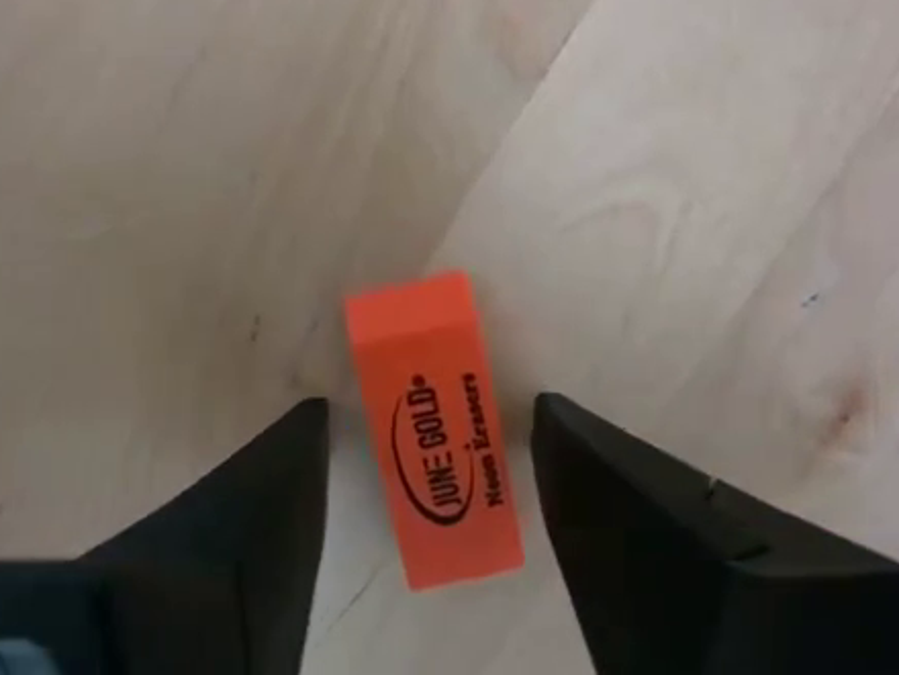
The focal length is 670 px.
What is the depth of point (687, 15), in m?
0.094
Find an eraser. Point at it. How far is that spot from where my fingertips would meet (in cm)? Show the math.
Where the fingertips would meet: pixel (429, 421), depth ≈ 10.9 cm
Eraser: pixel (413, 324), depth ≈ 9.6 cm
Ahead = object depth - fingertip depth = 9.6 - 10.9 = -1.3 cm
Right of the fingertips ≈ -0.4 cm
Down from the fingertips ≈ -1.6 cm
Total distance = √(ahead² + right² + down²) = √((-1.3)² + (-0.4)² + (-1.6)²) = 2.1 cm
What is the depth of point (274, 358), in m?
0.106
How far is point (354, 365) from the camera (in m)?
0.106
